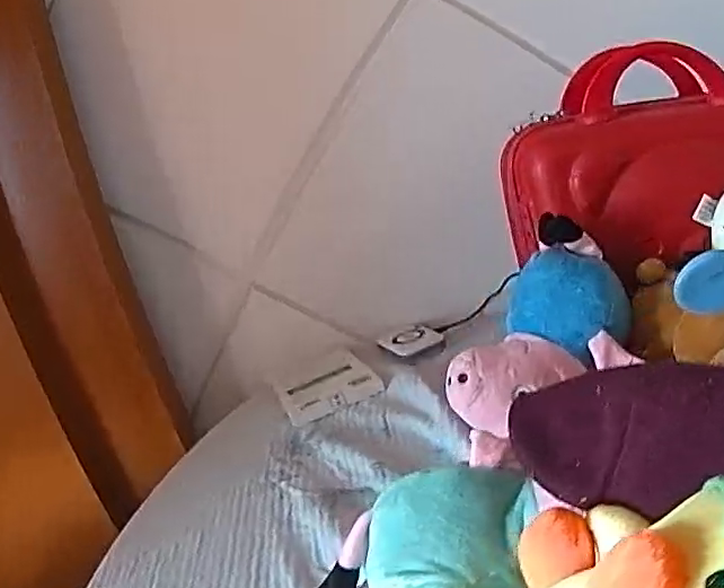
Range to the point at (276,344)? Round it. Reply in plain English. Close to 90 cm.
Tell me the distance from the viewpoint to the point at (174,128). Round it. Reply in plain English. Somewhere near 82 cm.
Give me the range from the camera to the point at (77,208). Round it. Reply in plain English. Maybe 74 cm.
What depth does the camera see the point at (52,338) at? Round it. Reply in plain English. It's about 78 cm away.
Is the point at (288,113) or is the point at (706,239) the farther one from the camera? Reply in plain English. the point at (288,113)
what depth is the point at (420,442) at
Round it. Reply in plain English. 60 cm.
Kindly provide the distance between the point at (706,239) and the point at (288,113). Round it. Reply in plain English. Just about 50 cm.
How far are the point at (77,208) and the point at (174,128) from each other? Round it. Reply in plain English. 16 cm
